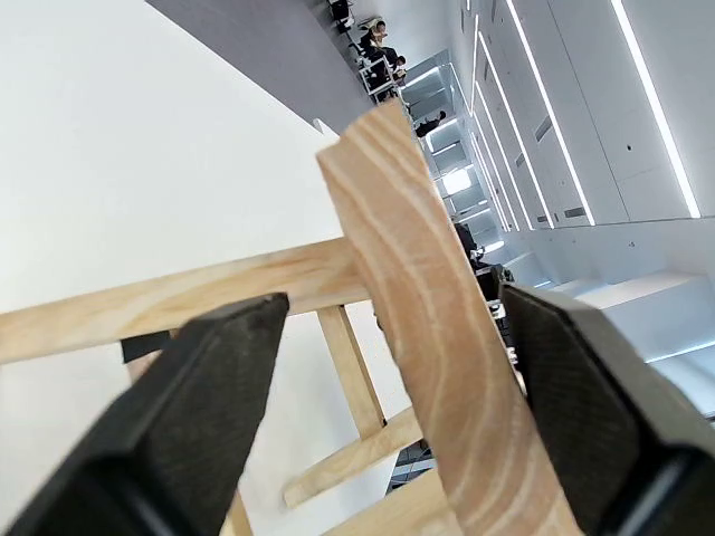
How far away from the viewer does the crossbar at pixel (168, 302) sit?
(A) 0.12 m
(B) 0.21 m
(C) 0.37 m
(A) 0.12 m
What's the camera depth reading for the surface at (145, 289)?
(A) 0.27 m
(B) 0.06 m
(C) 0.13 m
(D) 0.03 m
(C) 0.13 m
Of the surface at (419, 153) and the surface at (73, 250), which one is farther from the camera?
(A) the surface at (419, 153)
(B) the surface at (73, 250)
(B) the surface at (73, 250)
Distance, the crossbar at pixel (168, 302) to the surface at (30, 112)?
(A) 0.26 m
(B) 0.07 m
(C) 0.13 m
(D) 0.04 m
(A) 0.26 m
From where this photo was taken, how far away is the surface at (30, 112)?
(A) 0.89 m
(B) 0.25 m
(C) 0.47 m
(B) 0.25 m
